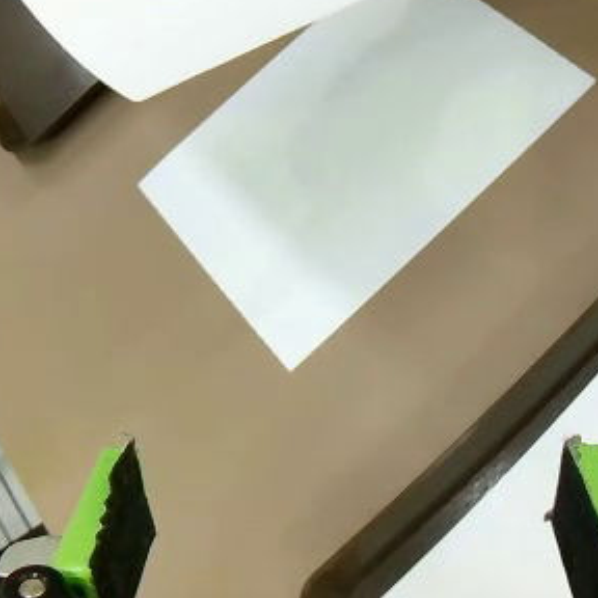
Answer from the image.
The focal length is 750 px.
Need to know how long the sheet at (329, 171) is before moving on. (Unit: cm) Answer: 29.2
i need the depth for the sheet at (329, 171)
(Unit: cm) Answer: 54.0
